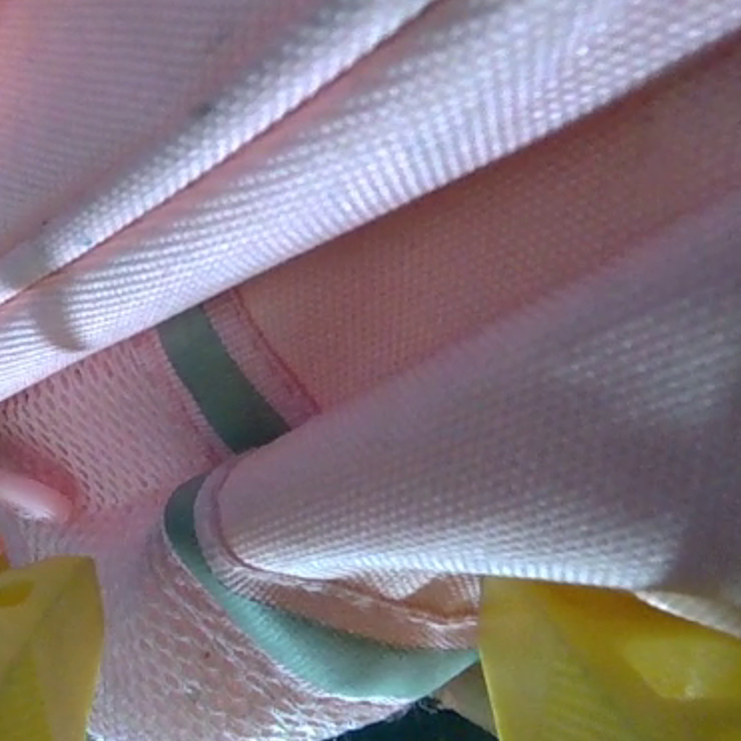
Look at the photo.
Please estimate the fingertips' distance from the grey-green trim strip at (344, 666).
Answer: 0.5 in
